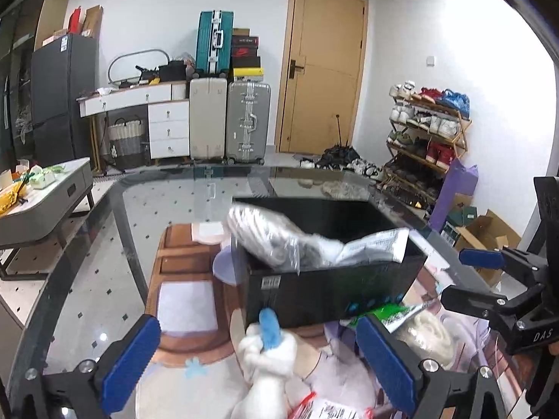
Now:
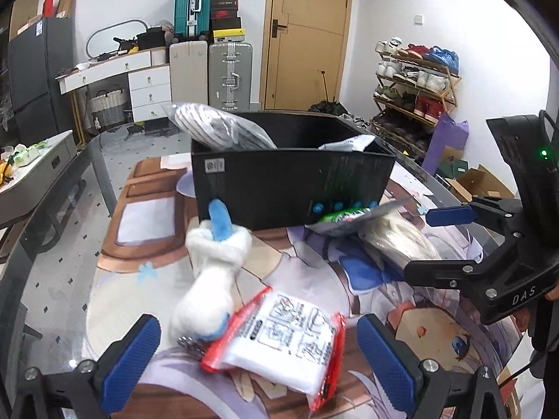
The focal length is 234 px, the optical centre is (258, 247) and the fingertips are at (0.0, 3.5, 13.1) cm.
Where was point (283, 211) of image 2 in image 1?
[322, 311]
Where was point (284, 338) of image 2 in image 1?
out of view
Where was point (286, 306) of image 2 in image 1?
[330, 412]
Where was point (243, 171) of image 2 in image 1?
[293, 283]
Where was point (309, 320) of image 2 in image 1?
out of view
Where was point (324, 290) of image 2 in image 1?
[356, 385]
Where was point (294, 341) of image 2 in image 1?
out of view
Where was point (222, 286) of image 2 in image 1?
[276, 396]
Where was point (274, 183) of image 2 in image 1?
[321, 292]
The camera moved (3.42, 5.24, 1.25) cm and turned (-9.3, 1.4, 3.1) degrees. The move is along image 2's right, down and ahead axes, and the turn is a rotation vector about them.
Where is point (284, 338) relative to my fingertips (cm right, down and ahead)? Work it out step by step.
Same point in image 1: out of view, so can't triangulate
Estimated depth ≈ 11.2 cm
Right of the camera ≈ 1.3 cm
Down from the camera ≈ 4.6 cm
Offset = (right, down, depth) − fingertips = (1.3, 4.6, 11.2) − (0.0, 3.5, 13.1) = (1.3, 1.1, -1.9) cm
Between the fingers? yes
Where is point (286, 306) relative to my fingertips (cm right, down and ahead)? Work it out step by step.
Same point in image 1: (330, 412)
Lens distortion: too large to triangulate
Estimated depth ≈ 12.5 cm
Right of the camera = (x − centre x) × depth ÷ focal length = (286 − 258) × 12.5 ÷ 234 = 1.5 cm
Down from the camera = (y − centre y) × depth ÷ focal length = (306 − 247) × 12.5 ÷ 234 = 3.2 cm
Offset = (right, down, depth) − fingertips = (1.5, 3.2, 12.5) − (0.0, 3.5, 13.1) = (1.5, -0.3, -0.6) cm
Between the fingers? yes
